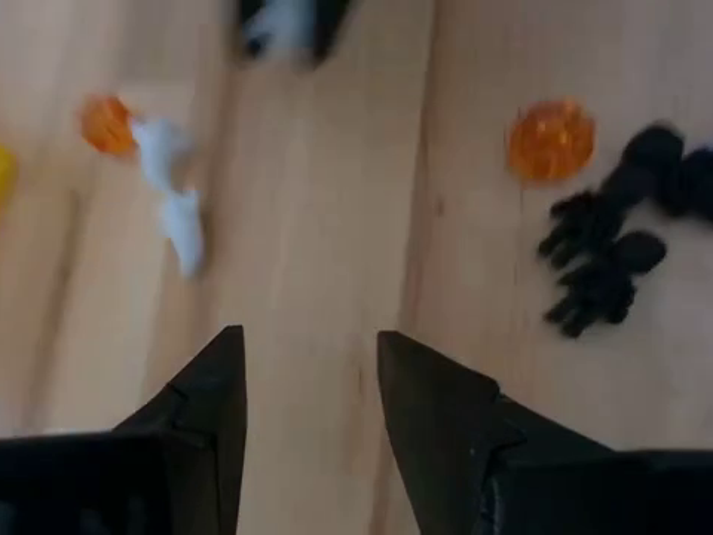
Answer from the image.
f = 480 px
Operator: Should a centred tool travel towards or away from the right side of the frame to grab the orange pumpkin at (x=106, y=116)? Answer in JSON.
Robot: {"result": "away from"}
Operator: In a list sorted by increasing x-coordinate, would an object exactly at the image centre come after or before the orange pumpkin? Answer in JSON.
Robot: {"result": "after"}
